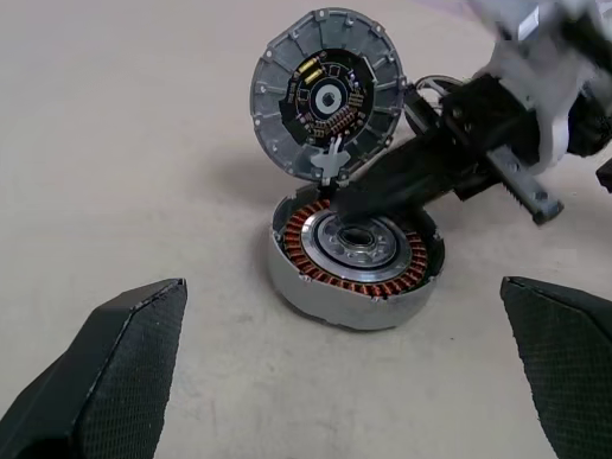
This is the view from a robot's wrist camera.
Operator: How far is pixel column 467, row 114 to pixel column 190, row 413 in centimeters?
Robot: Around 17.5 centimetres.
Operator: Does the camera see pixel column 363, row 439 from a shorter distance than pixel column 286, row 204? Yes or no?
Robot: Yes.
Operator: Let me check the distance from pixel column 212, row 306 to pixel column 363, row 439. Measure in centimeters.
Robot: Around 8.8 centimetres.
